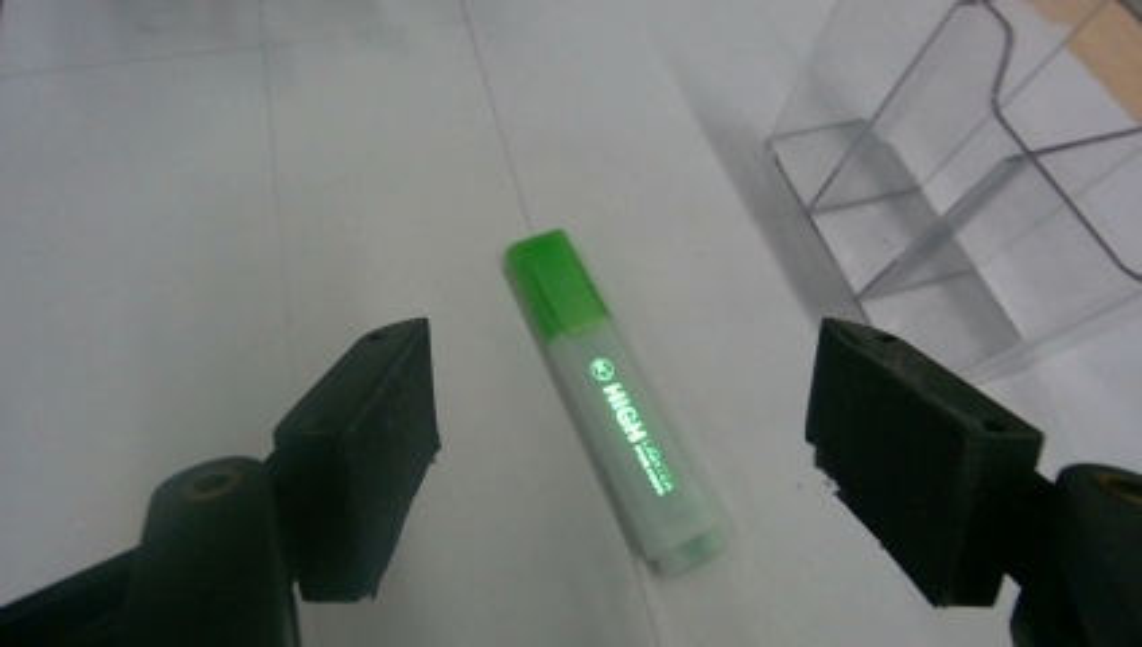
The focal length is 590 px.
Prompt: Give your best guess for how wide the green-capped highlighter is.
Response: 2.3 centimeters

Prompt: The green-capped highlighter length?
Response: 11.7 centimeters

